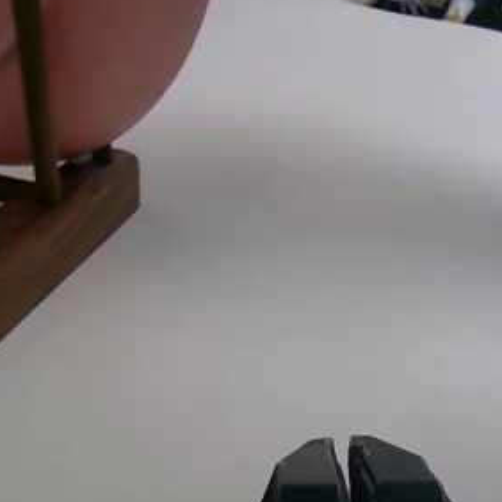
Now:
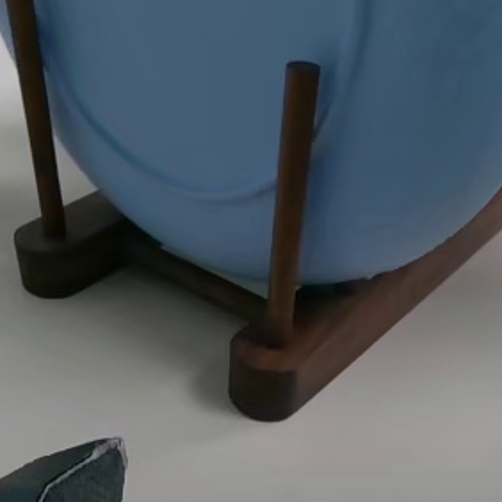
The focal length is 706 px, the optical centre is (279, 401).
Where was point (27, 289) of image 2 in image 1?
out of view
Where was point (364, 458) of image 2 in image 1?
out of view
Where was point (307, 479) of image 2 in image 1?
out of view
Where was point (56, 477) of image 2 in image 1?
on the gripper
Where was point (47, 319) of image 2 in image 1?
out of view
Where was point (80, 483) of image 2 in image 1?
on the gripper
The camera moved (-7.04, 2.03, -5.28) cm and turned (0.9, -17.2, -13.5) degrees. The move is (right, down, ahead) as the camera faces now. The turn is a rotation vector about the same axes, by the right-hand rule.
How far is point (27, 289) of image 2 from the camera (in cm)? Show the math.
Match in image 1: out of view, so can't triangulate
Estimated depth: about 24.9 cm
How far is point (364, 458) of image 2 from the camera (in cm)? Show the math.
Match in image 1: out of view, so can't triangulate
Estimated depth: about 20.2 cm
